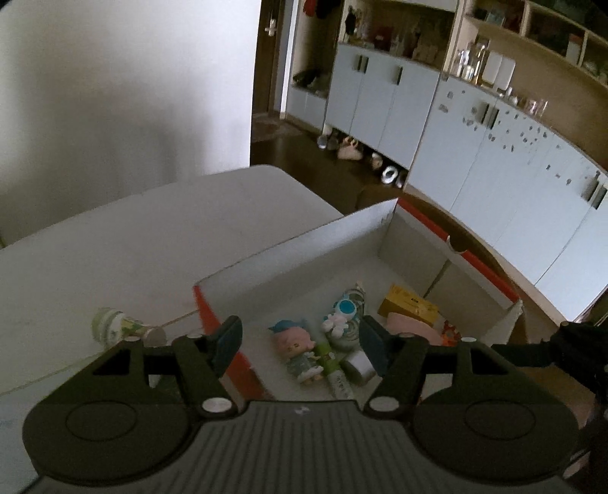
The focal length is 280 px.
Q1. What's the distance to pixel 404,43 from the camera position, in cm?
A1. 168.2

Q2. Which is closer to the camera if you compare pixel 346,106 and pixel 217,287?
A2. pixel 217,287

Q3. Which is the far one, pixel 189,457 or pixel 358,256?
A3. pixel 358,256

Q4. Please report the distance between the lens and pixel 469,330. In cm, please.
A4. 31.5

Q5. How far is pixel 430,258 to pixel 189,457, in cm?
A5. 35.0

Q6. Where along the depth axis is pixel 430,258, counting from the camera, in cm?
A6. 33.7

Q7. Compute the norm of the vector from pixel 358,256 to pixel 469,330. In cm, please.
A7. 18.4

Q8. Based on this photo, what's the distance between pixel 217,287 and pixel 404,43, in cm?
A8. 238.6

